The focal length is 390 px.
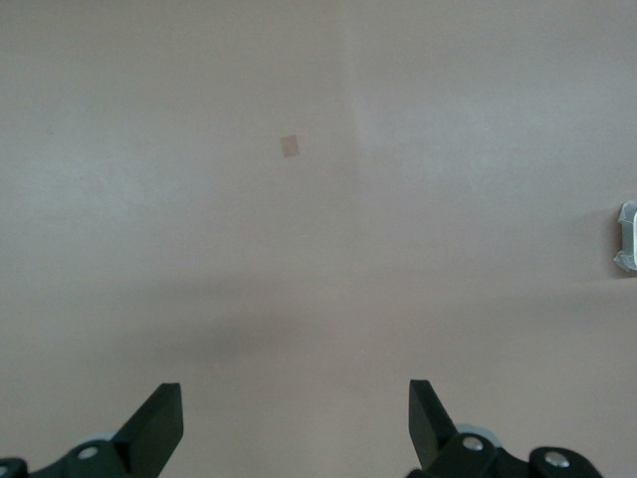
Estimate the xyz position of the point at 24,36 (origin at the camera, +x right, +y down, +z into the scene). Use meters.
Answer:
(-0.438, -0.305, 0.566)

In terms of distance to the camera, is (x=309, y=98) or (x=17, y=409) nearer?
(x=309, y=98)

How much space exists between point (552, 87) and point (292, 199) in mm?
406

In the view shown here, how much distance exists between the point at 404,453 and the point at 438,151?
0.473m

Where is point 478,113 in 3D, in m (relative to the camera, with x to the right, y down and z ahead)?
(0.225, -0.187, 0.552)

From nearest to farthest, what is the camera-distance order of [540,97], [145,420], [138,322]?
[145,420]
[540,97]
[138,322]

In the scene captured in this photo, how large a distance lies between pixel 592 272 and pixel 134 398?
73.9 centimetres

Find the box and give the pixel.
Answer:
(626, 238)

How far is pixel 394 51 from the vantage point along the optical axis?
0.547m

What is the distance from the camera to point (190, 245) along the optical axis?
23.25 inches

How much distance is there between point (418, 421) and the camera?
0.145 m

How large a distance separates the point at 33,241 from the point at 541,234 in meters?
0.779

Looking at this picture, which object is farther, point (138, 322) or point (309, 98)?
point (138, 322)

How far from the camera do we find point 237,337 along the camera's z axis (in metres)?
0.603

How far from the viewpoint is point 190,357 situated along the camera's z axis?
610mm

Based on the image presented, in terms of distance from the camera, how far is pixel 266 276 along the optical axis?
591mm

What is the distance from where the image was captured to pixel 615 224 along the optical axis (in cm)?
56.1

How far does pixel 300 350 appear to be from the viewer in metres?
0.601
